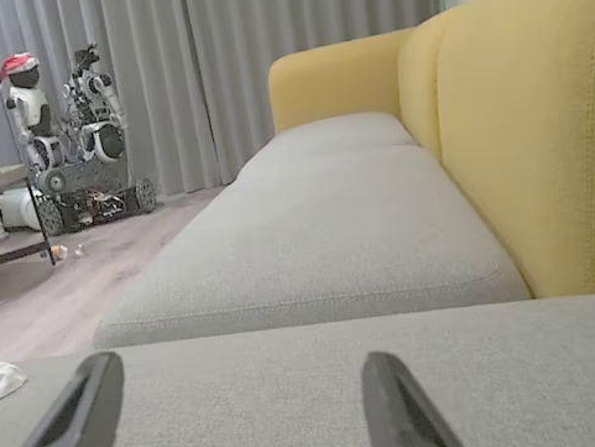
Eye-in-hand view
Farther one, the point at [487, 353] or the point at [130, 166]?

The point at [130, 166]

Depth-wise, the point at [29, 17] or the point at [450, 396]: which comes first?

The point at [450, 396]

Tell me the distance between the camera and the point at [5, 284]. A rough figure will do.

~246 centimeters

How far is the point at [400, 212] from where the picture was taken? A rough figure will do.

~97 centimeters

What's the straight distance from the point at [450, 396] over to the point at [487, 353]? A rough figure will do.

~7 centimeters

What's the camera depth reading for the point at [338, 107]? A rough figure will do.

~296 centimeters

